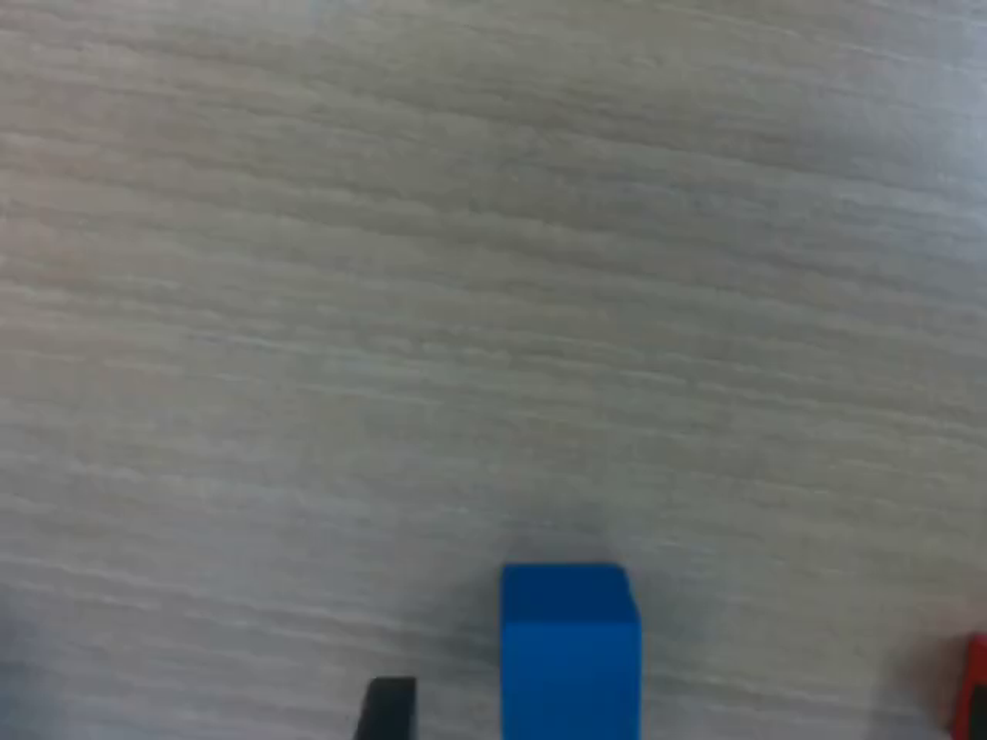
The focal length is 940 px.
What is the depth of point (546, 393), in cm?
18.5
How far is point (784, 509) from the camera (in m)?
0.191
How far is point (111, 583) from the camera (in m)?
0.192
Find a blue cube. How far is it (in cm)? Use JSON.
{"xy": [571, 620], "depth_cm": 16.9}
